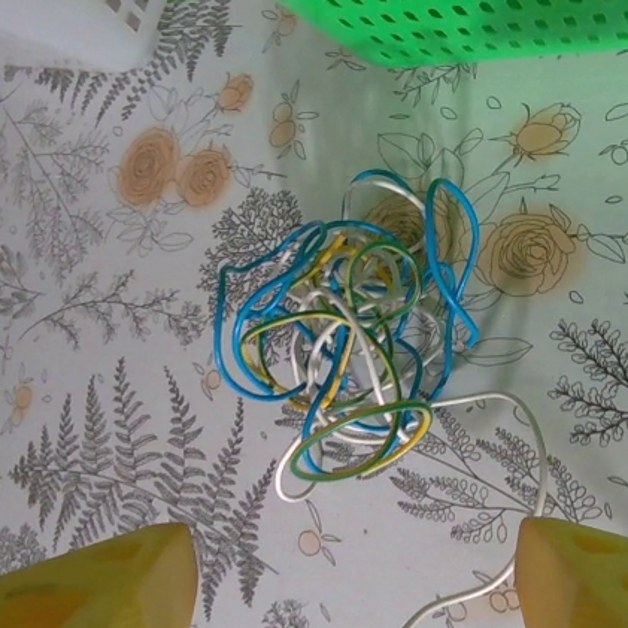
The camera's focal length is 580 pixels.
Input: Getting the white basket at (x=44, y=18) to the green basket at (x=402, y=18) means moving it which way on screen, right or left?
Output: Right.
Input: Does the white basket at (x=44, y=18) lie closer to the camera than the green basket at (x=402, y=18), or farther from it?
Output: Farther.
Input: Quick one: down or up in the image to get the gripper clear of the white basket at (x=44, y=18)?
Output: Down.
